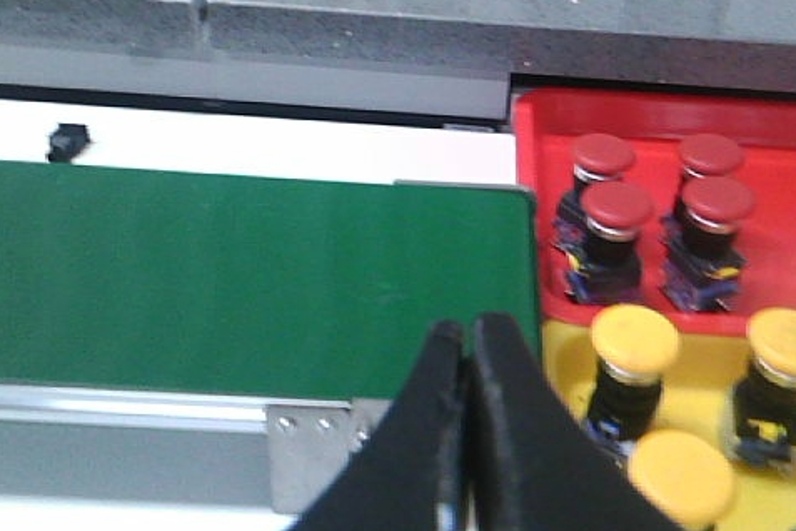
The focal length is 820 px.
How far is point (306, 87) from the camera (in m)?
0.621
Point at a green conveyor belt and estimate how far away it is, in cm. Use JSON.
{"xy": [87, 276], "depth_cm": 37.3}
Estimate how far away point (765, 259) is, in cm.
51.5
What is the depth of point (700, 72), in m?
0.586
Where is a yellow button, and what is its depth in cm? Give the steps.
Pixel: (634, 336)
Opposite edges: (591, 339), (678, 339)
Size in the image = 678 - 591 = 87 px
True size: about 3.7 cm
Depth = focal length * true size / size in the image = 820 * 3.7 / 87 = 34.9 cm
